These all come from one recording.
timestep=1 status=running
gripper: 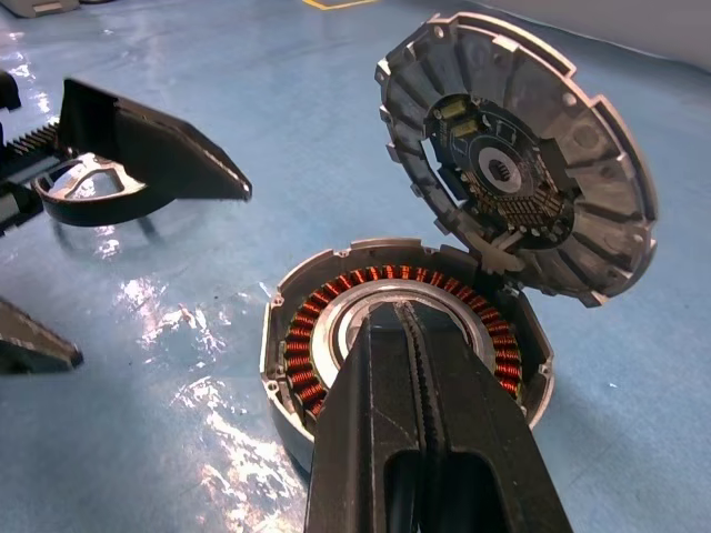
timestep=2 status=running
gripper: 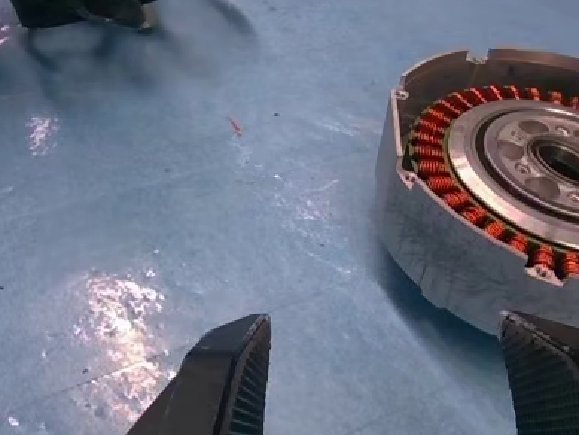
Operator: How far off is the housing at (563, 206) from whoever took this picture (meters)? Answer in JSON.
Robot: {"value_m": 0.134}
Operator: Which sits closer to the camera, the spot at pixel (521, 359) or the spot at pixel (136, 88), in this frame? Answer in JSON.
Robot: {"value": "spot at pixel (521, 359)"}
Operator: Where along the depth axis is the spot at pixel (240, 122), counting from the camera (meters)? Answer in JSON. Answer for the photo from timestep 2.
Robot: {"value_m": 0.203}
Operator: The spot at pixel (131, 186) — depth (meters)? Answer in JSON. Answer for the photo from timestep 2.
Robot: {"value_m": 0.176}
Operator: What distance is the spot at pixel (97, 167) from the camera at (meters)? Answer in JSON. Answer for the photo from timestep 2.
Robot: {"value_m": 0.181}
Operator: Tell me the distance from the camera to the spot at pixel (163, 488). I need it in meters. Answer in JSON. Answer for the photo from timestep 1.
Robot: {"value_m": 0.145}
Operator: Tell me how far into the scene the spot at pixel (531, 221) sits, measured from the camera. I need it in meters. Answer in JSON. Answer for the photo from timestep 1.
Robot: {"value_m": 0.131}
